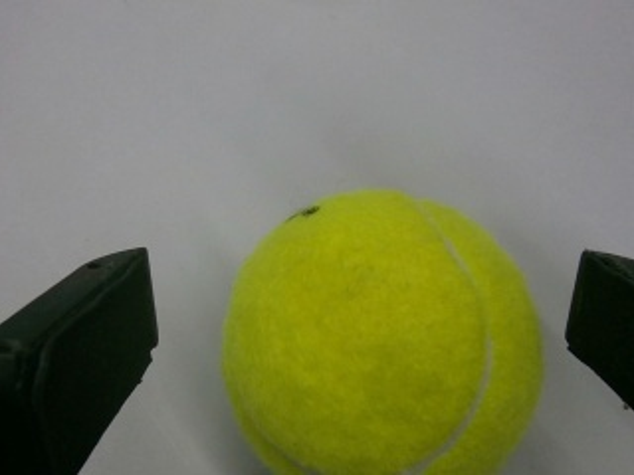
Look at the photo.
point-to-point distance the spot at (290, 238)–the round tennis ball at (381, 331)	1.0 inches.
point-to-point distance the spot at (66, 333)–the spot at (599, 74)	7.6 inches.
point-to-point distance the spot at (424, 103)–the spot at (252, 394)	5.1 inches.
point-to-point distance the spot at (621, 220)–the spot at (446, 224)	2.3 inches.
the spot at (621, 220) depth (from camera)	5.5 inches.
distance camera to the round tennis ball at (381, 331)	2.5 inches.
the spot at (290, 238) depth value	3.0 inches.
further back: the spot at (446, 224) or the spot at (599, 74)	The spot at (599, 74).
